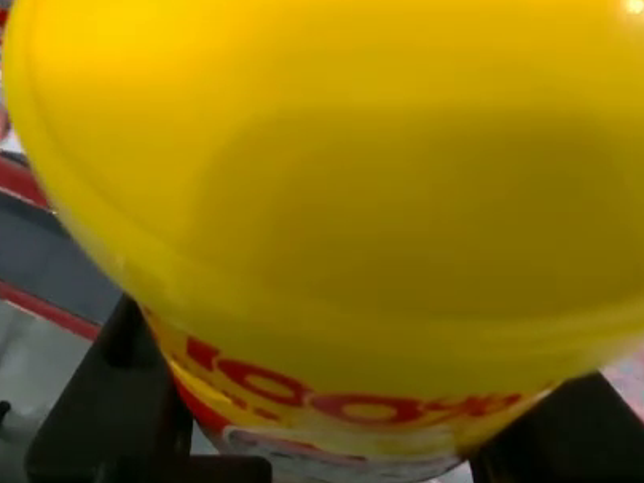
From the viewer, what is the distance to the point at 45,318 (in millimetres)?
934

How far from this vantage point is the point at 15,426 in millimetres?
882

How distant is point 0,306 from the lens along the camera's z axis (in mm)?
940

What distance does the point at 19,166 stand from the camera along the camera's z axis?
557mm
